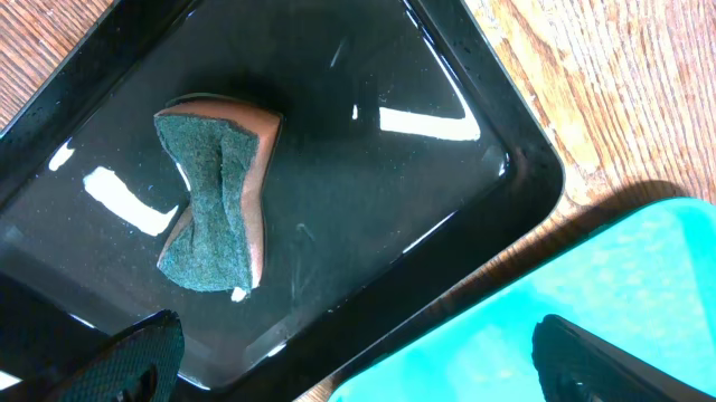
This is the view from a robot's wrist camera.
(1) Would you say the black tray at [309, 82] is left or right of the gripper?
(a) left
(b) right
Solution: a
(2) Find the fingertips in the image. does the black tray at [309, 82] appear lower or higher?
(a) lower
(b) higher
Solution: b
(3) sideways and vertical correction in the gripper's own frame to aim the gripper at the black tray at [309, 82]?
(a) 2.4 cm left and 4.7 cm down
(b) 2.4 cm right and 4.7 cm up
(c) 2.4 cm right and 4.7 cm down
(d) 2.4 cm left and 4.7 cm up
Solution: d
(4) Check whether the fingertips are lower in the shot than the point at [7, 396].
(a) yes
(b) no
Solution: b
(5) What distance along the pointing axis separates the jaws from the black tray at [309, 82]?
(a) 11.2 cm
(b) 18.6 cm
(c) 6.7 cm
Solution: a
